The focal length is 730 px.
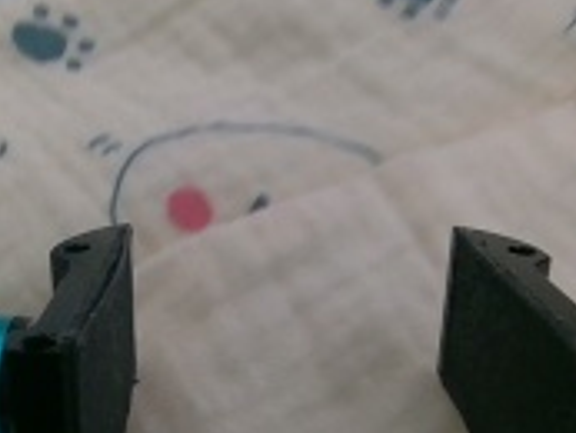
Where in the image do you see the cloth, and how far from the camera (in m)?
(314, 101), 0.153 m

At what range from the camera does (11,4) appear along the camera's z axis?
0.508ft

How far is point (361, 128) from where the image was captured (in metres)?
0.15

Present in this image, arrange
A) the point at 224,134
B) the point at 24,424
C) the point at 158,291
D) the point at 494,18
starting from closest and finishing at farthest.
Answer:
the point at 24,424 < the point at 158,291 < the point at 224,134 < the point at 494,18

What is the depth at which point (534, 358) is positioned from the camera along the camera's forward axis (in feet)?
0.26

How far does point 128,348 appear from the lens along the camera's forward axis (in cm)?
9.1

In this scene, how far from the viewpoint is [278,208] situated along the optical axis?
13.7 cm

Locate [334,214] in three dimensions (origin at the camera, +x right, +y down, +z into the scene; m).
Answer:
(0.008, 0.000, 0.138)

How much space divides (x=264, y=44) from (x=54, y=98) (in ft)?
0.15

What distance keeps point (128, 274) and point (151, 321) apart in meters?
0.03

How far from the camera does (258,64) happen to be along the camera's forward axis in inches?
6.13

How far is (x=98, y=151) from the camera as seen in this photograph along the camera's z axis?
0.453 feet

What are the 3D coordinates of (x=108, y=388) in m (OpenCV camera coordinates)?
(-0.021, 0.020, 0.080)

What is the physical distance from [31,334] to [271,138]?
3.29 inches

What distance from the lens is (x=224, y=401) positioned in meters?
0.12

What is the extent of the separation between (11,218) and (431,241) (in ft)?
0.26

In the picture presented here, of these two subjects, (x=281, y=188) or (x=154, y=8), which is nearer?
(x=281, y=188)

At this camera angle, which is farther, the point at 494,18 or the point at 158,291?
the point at 494,18
